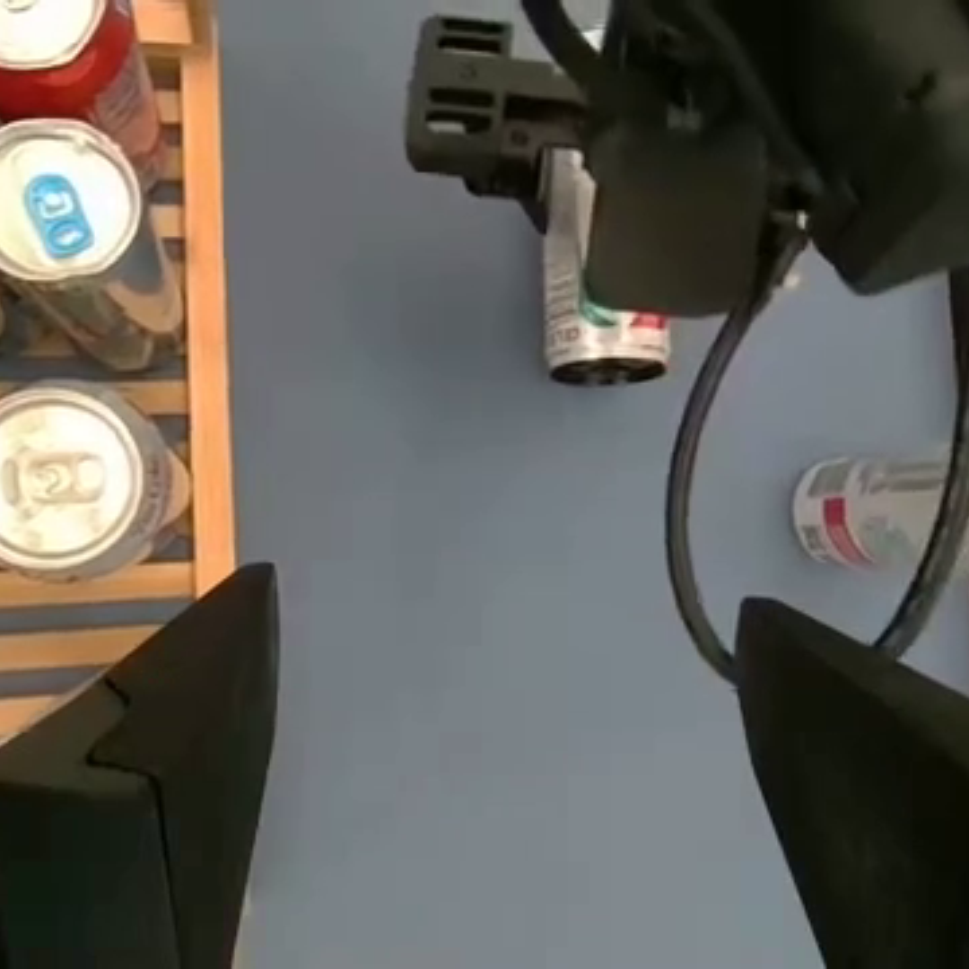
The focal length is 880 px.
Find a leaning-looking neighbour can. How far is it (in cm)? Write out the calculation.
Location: (47, 197)
Opposite edges: (30, 294), (135, 190)
Apparent size = √((135 − 30)² + (294 − 190)²) = 148 px
Physical size ≈ 4.5 cm
Distance = focal length × physical size / apparent size = 880 × 4.5 / 148 = 26.8 cm
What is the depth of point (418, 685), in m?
0.422
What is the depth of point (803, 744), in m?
0.090
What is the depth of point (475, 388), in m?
0.439
